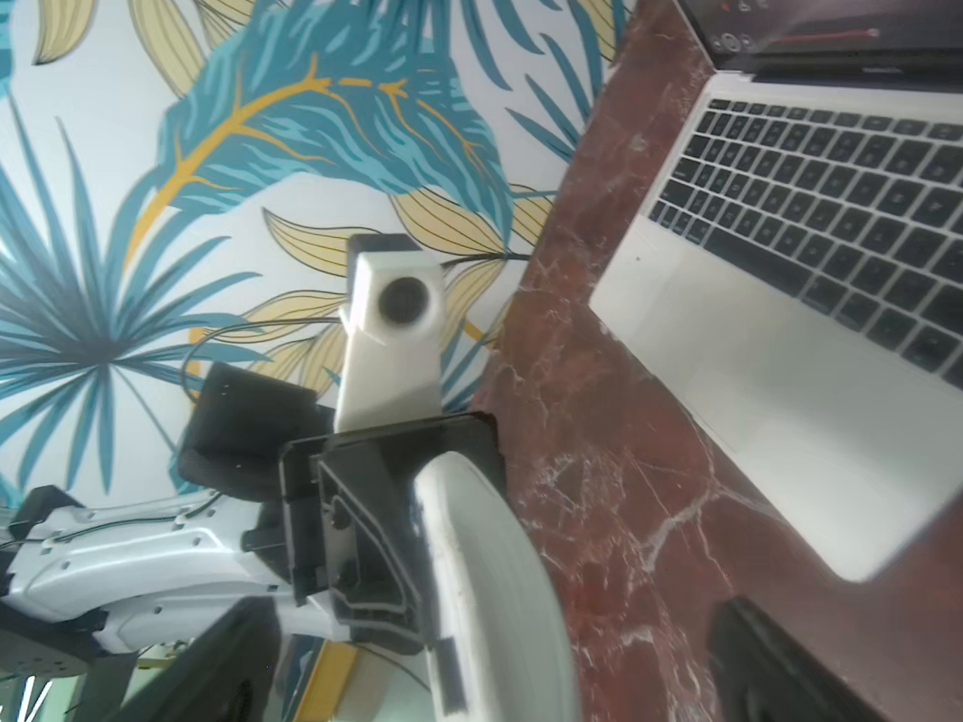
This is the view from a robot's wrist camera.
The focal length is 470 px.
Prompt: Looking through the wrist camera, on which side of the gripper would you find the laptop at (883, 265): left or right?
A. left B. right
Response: B.

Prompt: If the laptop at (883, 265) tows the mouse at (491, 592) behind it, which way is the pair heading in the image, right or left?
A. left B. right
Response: B.

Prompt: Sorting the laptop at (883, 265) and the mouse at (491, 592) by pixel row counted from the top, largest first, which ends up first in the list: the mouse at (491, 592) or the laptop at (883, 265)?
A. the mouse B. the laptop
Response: A.

